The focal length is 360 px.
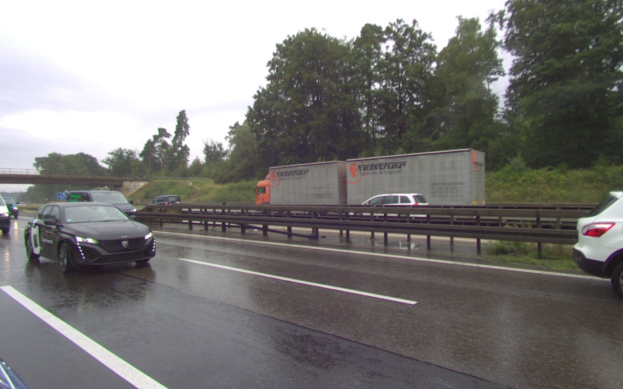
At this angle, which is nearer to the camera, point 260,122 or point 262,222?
point 262,222

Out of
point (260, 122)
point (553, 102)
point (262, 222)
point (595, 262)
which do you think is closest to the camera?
point (595, 262)

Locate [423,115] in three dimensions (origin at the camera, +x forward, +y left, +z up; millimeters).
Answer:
(50521, -15254, 10532)

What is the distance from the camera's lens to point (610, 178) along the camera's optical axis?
2923 centimetres

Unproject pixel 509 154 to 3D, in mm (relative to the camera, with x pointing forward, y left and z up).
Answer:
(19460, -10276, 2042)

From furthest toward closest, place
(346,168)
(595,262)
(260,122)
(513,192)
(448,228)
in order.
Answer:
1. (260,122)
2. (346,168)
3. (513,192)
4. (448,228)
5. (595,262)

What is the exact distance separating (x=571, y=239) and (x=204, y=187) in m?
64.4

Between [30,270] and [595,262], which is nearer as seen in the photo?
[595,262]

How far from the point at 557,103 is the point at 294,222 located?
33420 millimetres

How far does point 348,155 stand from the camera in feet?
180

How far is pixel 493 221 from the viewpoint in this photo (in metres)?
10.6

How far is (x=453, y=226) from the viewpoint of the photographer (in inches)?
374

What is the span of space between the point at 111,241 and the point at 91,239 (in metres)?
0.38

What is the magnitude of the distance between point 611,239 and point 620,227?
0.19 meters

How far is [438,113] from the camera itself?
158 feet

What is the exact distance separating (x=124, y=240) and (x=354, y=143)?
4552cm

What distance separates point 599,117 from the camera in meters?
36.4

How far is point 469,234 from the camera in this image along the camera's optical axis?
9.30 meters

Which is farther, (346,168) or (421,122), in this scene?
(421,122)

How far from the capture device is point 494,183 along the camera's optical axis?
19.9 m

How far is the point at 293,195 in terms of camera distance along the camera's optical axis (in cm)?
2939

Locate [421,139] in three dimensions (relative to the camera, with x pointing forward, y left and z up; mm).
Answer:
(50757, -15008, 7367)

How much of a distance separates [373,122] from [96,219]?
166 ft
